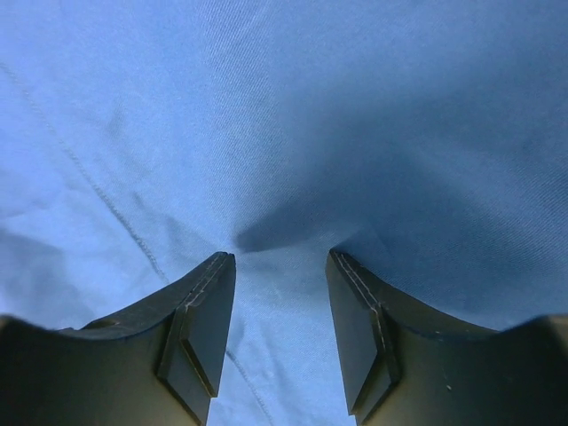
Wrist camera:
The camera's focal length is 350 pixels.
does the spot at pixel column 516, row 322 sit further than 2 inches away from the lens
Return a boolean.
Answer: true
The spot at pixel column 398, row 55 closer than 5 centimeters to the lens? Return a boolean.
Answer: false
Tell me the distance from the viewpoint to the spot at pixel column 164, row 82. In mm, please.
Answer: 130 millimeters
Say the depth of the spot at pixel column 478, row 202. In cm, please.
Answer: 10.9 centimeters
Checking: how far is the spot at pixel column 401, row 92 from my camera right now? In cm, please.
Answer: 10.2 centimeters
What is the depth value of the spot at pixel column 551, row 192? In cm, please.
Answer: 10.1 centimeters
